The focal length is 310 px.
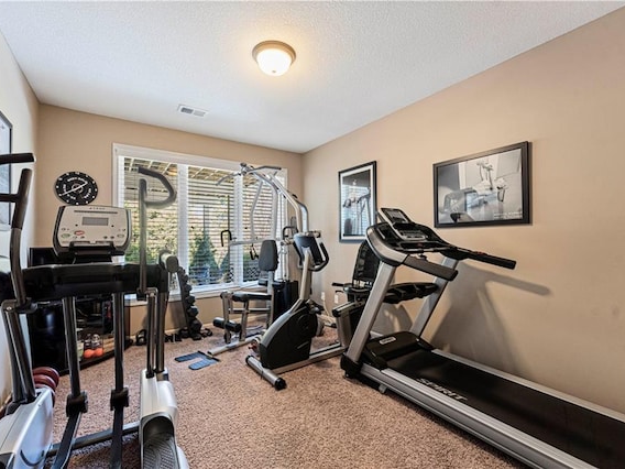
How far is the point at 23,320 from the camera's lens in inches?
94.8

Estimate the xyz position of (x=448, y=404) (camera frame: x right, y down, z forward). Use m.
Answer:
(0.81, 1.01, 1.87)

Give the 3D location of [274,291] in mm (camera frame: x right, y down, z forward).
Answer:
(-453, 671, 3688)

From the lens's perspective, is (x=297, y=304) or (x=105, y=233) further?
(x=297, y=304)

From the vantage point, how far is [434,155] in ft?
9.91

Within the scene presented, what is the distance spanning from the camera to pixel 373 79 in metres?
2.72

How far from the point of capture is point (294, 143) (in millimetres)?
4513

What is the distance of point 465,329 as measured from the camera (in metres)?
2.73

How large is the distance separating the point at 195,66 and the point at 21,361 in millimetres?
2211

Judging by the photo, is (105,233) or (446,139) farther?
(446,139)

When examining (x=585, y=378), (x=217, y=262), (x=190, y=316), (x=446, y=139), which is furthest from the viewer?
(x=217, y=262)

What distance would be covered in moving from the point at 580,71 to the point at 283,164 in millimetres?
3526

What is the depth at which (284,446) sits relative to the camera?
175cm

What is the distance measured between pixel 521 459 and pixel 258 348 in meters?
2.13

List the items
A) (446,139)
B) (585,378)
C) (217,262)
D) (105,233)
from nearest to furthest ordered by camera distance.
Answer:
1. (105,233)
2. (585,378)
3. (446,139)
4. (217,262)

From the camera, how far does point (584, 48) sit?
2.08m

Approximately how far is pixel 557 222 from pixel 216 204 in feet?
12.0

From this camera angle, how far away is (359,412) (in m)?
2.09

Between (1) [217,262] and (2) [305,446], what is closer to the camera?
(2) [305,446]

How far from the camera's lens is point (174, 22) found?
1.96 m

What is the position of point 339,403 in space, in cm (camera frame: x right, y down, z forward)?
(19, 119, 220)

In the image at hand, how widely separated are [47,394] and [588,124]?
3503mm

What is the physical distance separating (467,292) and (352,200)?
179 centimetres
